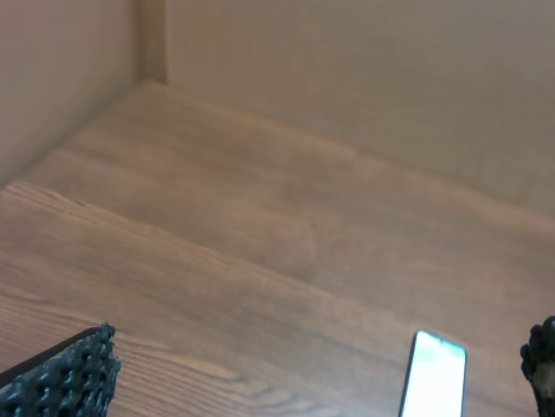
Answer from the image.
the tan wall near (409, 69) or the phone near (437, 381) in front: the phone
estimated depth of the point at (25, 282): 55.7 centimetres
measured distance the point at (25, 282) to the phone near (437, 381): 56.2 centimetres
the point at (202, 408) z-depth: 47.7 centimetres
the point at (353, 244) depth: 67.9 centimetres
